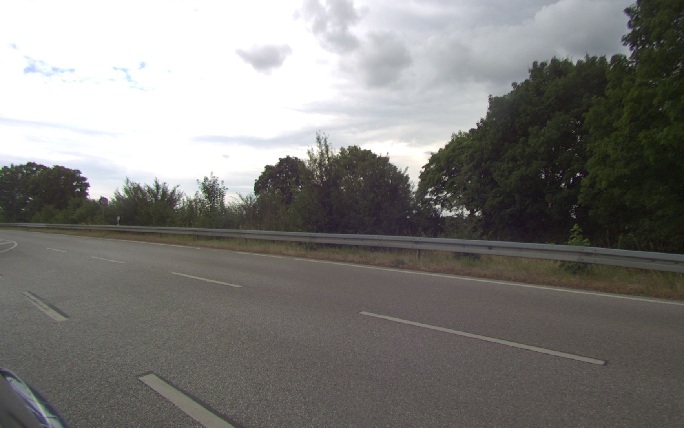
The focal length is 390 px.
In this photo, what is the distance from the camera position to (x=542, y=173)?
19027mm

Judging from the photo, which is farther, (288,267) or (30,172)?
(30,172)

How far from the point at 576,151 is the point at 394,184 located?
10358 millimetres

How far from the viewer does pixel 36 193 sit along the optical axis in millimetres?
54662

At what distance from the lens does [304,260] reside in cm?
1178

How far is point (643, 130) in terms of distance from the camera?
10.5m

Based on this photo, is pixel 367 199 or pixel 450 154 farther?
pixel 450 154

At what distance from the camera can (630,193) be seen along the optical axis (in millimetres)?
11825

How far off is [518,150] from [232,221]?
1488 centimetres

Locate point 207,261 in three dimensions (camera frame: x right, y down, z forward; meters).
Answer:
(-4.12, 1.41, 12.10)

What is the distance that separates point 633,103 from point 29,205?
68783mm

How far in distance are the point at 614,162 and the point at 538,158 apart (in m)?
7.38

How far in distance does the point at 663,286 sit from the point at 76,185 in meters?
67.0

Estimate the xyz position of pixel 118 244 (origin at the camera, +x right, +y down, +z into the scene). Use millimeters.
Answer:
(-11518, 1497, 20353)

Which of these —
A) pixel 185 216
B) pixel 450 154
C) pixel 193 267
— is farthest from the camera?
pixel 450 154

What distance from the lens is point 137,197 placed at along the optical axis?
1098 inches

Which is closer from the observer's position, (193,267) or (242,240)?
(193,267)

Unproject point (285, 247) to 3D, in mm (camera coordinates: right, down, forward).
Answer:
(-2022, 1179, 14013)

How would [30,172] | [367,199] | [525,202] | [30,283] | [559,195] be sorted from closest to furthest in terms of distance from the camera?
[30,283] < [367,199] < [559,195] < [525,202] < [30,172]

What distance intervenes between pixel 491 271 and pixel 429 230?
597 centimetres

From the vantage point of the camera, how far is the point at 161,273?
32.2 feet

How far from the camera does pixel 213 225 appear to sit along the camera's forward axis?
1983 cm

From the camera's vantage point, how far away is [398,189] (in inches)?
545
